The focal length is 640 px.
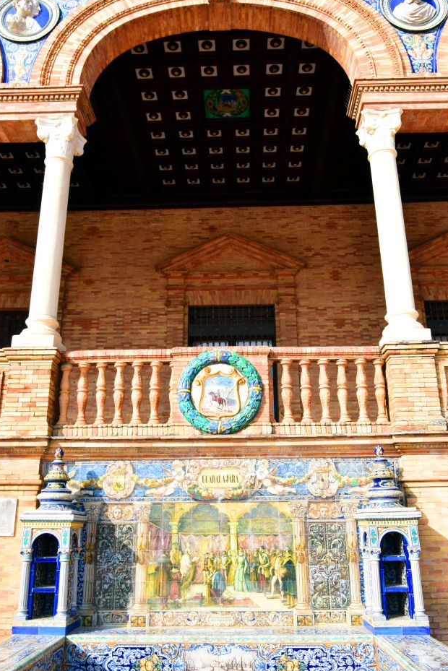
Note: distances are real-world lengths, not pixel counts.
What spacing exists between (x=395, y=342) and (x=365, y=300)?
16.2 ft

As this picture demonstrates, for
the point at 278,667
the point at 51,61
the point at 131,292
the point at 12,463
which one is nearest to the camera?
the point at 278,667

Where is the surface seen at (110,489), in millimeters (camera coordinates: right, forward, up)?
(-1282, 7174, -1734)

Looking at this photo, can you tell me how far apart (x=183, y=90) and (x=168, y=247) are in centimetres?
325

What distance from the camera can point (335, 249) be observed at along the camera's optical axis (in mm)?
12741

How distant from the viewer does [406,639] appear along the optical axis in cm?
589

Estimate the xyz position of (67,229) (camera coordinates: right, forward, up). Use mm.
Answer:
(-3219, 13125, 2185)

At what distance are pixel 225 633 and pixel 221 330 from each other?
6872 mm

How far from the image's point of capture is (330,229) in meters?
12.9

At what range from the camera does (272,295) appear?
12554 mm

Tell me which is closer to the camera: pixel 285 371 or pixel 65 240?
pixel 285 371

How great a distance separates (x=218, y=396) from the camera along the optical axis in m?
7.46

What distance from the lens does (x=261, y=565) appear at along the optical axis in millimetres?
6843

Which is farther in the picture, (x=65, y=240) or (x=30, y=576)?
(x=65, y=240)

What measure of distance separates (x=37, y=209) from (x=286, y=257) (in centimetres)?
522

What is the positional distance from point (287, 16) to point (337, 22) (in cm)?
73

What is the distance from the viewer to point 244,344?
40.7 feet

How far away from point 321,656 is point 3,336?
8.85m

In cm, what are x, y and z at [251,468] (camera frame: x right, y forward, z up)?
(31, 720, -150)

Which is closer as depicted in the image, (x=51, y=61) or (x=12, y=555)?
(x=12, y=555)

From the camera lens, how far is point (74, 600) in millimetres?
6680

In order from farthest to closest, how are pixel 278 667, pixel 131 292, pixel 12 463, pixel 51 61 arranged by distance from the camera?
pixel 131 292 → pixel 51 61 → pixel 12 463 → pixel 278 667

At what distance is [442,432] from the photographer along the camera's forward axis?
7088 millimetres
